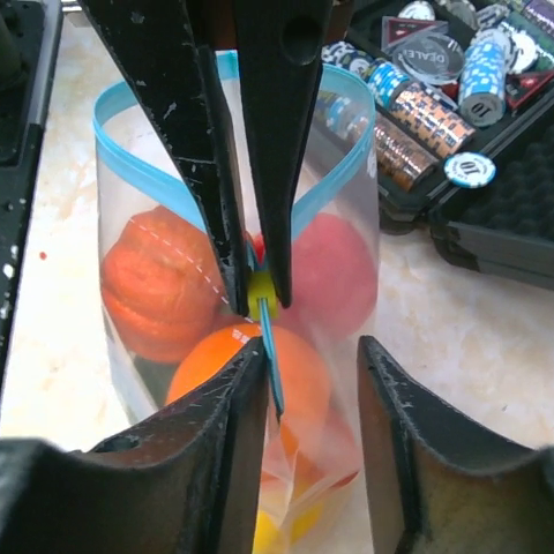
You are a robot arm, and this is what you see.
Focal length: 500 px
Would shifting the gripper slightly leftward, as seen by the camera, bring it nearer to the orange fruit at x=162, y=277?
Yes
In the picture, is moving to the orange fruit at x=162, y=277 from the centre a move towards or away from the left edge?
Towards
